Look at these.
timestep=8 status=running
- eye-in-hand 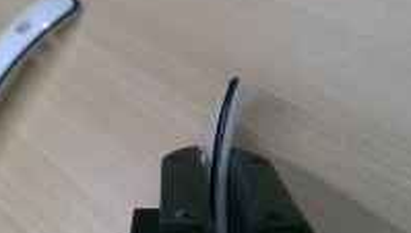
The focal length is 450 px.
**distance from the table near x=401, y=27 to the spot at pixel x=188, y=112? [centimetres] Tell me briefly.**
I get 6 cm.

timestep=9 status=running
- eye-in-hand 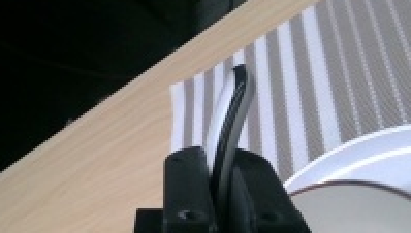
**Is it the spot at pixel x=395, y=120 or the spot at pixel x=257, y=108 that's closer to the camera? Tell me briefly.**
I'd say the spot at pixel x=395, y=120.

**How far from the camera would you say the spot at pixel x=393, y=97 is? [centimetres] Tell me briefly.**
27 cm from the camera.

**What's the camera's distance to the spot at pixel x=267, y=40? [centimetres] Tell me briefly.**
Estimated at 38 cm.

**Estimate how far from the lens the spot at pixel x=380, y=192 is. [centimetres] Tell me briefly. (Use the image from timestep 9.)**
Estimated at 17 cm.

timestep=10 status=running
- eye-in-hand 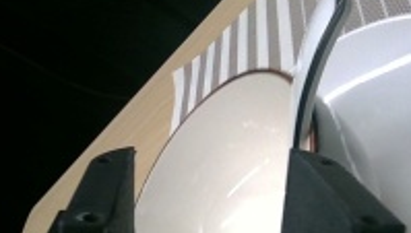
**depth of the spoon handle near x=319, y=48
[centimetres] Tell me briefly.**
The camera is 12 cm from the spoon handle near x=319, y=48.

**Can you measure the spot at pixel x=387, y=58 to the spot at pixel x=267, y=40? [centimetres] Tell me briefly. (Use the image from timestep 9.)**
approx 11 cm

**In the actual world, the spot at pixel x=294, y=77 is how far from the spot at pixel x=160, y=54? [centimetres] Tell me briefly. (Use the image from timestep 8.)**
Roughly 4 cm.

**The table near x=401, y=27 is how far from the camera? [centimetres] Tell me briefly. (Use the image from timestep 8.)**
Looks like 12 cm.

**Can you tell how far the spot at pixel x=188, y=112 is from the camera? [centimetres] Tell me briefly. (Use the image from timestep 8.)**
Its depth is about 13 cm.

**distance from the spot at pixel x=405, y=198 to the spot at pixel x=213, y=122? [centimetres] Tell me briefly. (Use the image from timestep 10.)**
Somewhere around 8 cm.

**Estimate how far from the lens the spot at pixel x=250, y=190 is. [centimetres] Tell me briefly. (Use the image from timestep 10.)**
It's roughly 20 cm from the lens.

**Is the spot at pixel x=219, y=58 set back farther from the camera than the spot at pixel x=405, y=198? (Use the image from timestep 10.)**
Yes

